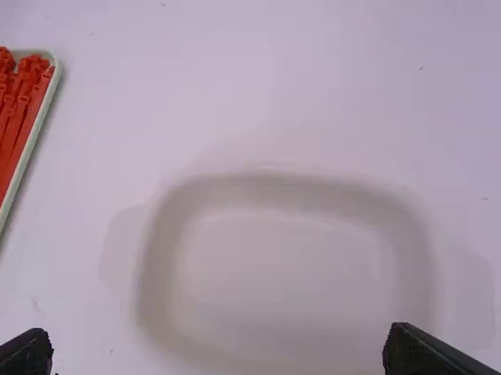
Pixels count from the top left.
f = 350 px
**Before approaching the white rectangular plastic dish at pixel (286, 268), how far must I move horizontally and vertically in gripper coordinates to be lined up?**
right 5 centimeters and down 7 centimeters

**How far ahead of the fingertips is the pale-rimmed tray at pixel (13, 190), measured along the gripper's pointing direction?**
~22 centimeters

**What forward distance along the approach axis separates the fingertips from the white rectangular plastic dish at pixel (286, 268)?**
~14 centimeters

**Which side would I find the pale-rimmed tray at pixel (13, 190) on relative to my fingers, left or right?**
left

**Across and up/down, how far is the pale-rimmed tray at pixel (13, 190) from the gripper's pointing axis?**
left 18 centimeters and down 4 centimeters

